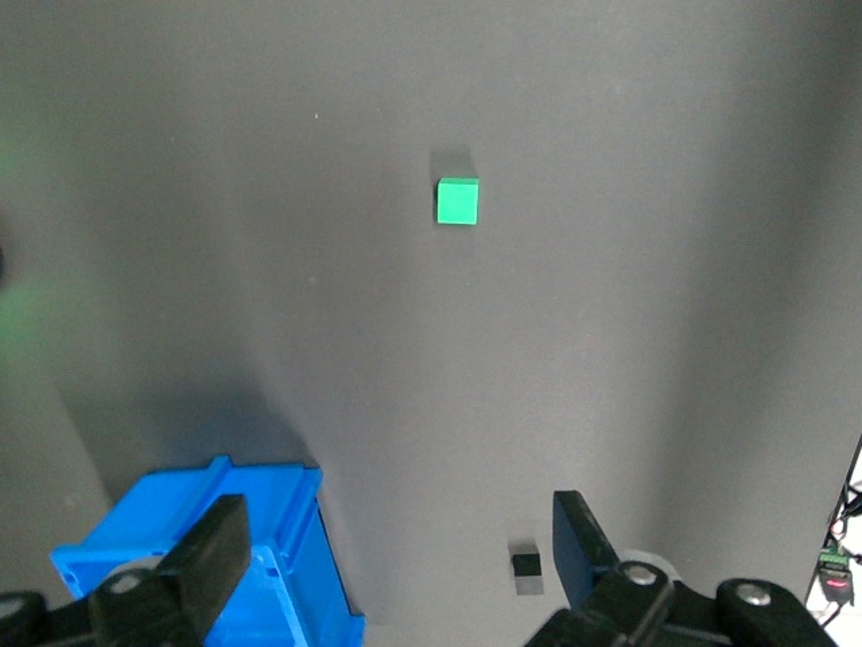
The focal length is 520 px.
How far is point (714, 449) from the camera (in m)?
0.58
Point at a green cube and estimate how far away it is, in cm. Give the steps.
Location: (455, 192)
Opposite edges: (457, 178), (457, 224)
Size in pixels = 224 - 178 = 46 px
Real size ≈ 4.0 cm
Distance = focal length × real size / size in pixels = 520 × 4.0 / 46 = 45.2 cm
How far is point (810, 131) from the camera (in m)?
0.44
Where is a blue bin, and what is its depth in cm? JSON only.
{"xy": [288, 600], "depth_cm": 53.8}
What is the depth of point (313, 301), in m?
0.56
